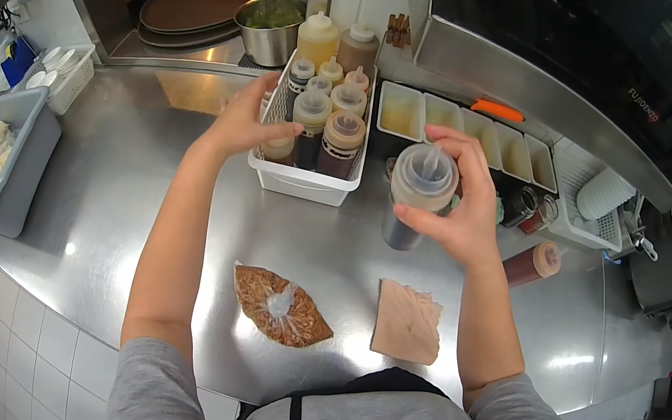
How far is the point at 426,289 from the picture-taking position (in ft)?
1.695

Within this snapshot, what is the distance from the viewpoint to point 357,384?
0.272 m

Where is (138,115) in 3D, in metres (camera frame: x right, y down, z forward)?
(-0.492, -0.243, 0.602)

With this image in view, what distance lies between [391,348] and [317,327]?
0.433ft

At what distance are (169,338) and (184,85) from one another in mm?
611

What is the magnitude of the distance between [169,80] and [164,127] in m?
0.136

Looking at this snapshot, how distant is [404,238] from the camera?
37.5cm

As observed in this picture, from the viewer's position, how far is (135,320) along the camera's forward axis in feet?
0.751

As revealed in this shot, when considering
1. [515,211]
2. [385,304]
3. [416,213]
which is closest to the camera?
[416,213]

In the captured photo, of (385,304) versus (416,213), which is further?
(385,304)

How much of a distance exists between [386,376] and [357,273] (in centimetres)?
27.0

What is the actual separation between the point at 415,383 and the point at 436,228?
176mm

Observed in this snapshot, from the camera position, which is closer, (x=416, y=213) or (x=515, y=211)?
(x=416, y=213)

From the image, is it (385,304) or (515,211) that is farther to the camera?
(515,211)

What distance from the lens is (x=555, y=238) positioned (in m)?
0.595

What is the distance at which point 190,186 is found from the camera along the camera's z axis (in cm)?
28.0

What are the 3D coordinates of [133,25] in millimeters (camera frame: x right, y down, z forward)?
(-617, -590, 637)

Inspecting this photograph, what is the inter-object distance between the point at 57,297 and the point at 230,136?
49.9cm

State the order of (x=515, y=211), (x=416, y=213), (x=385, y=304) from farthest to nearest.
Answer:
(x=515, y=211)
(x=385, y=304)
(x=416, y=213)

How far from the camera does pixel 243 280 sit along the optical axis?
0.429 metres

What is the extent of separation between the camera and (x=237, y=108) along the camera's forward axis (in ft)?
1.040

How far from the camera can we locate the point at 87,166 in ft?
1.684

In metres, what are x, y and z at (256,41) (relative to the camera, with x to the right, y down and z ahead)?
(-0.169, -0.376, 0.570)
